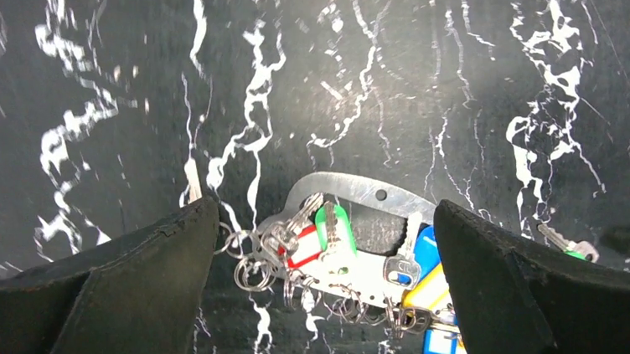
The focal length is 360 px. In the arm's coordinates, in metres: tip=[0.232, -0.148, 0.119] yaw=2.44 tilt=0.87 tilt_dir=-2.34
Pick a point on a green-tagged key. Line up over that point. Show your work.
Green-tagged key: at (333, 224)
Where the gripper would land: (314, 188)
Gap right in the image ≈ 0.013 m
Gap up in the image ≈ -0.024 m
Image right, in the arm's axes = (cos(yaw), sin(yaw)) = (cos(2.44), sin(2.44)) = (-0.764, 0.645)
Image up, in the arm's axes = (-sin(yaw), cos(yaw)) = (-0.645, -0.764)
Move = gap right × image right + gap up × image up = 0.013 × (-0.764, 0.645) + (-0.024) × (-0.645, -0.764) = (0.006, 0.027) m
New position = tip + move = (0.232, -0.148) + (0.006, 0.027) = (0.238, -0.121) m
Distance to move = √(0.006² + 0.027²) = 0.028 m
Lined up already (within 0.02 m)? 0.028 ≥ 0.02, so no
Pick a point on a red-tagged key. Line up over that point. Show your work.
Red-tagged key: at (308, 251)
Where the gripper would land: (314, 188)
Gap right in the image ≈ -0.004 m
Gap up in the image ≈ -0.043 m
Image right, in the arm's axes = (cos(yaw), sin(yaw)) = (cos(2.44), sin(2.44)) = (-0.764, 0.645)
Image up, in the arm's axes = (-sin(yaw), cos(yaw)) = (-0.645, -0.764)
Move = gap right × image right + gap up × image up = -0.004 × (-0.764, 0.645) + (-0.043) × (-0.645, -0.764) = (0.031, 0.030) m
New position = tip + move = (0.232, -0.148) + (0.031, 0.030) = (0.263, -0.118) m
Distance to move = √(0.031² + 0.030²) = 0.043 m
Lined up already (within 0.02 m)? 0.043 ≥ 0.02, so no
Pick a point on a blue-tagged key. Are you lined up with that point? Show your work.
Blue-tagged key: at (426, 255)
Where the gripper would land: (314, 188)
Gap right in the image ≈ 0.078 m
Gap up in the image ≈ -0.046 m
Image right, in the arm's axes = (cos(yaw), sin(yaw)) = (cos(2.44), sin(2.44)) = (-0.764, 0.645)
Image up, in the arm's axes = (-sin(yaw), cos(yaw)) = (-0.645, -0.764)
Move = gap right × image right + gap up × image up = 0.078 × (-0.764, 0.645) + (-0.046) × (-0.645, -0.764) = (-0.030, 0.085) m
New position = tip + move = (0.232, -0.148) + (-0.030, 0.085) = (0.202, -0.063) m
Distance to move = √((-0.030)² + 0.085²) = 0.090 m
Lined up (within 0.02 m)? 0.090 ≥ 0.02, so no
